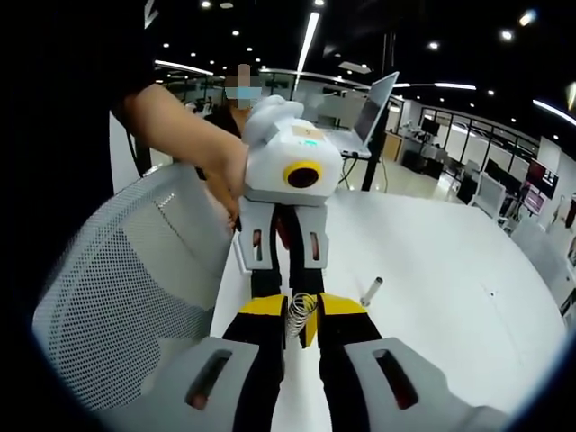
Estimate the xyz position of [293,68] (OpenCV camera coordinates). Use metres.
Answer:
(-0.059, -4.260, 4.504)

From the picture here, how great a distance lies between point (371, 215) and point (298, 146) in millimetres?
428

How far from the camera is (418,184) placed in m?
3.481

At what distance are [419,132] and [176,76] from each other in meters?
7.433

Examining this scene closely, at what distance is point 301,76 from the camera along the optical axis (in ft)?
15.250

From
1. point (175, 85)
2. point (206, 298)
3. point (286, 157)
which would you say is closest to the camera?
point (286, 157)

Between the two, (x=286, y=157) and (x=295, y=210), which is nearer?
(x=286, y=157)

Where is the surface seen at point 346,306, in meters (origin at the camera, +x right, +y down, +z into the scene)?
(0.026, 0.049, 0.088)

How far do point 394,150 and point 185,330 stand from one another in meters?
5.396

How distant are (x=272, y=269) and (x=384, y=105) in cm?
44.8

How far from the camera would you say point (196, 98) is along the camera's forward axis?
443.3 cm

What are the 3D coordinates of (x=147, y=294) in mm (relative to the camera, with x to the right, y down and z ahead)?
(-166, 92, 150)

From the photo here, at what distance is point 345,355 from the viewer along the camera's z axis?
50 mm

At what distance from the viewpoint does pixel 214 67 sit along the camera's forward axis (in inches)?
167.04

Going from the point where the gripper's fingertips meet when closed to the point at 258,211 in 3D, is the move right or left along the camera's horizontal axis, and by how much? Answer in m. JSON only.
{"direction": "left", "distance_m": 0.035}

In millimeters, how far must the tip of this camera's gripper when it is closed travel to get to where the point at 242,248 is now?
60

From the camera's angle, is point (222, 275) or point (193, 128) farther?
point (222, 275)

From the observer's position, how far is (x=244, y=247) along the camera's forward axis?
0.479 ft

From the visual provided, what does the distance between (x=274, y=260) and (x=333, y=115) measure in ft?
18.496

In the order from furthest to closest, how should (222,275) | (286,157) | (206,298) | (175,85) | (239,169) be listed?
1. (175,85)
2. (222,275)
3. (206,298)
4. (239,169)
5. (286,157)

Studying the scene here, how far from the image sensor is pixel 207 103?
4511mm

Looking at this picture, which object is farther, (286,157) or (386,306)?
(386,306)

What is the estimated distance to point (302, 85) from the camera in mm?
4725

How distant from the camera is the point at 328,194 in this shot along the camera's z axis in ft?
0.513

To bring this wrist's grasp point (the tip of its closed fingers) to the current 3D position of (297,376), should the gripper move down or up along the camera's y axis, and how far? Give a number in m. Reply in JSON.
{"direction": "down", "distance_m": 0.125}

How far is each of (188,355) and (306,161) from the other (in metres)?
0.122

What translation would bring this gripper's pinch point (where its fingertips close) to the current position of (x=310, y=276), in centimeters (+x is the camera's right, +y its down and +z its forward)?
(0.8, -0.9, 2.6)
